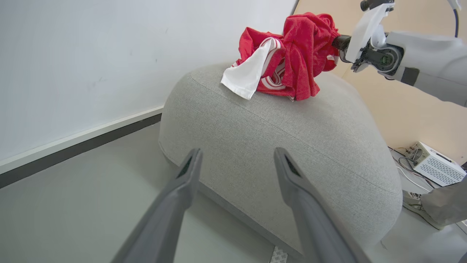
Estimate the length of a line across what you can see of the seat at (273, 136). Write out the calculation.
True span ≈ 51.4 cm
Edges: (186, 74), (394, 223)
Span in pixels = √((394 − 186)² + (223 − 74)²) = 256 px
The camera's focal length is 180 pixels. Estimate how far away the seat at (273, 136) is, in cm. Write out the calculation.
Distance = focal length × true span / span in pixels = 180 × 51.4 / 256 = 36.1 cm
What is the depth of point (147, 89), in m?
0.60
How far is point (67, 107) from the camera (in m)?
0.42
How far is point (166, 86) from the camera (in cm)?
67.2
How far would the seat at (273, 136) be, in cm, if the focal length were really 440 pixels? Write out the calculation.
Distance = focal length × true span / span in pixels = 440 × 51.4 / 256 = 88.3 cm
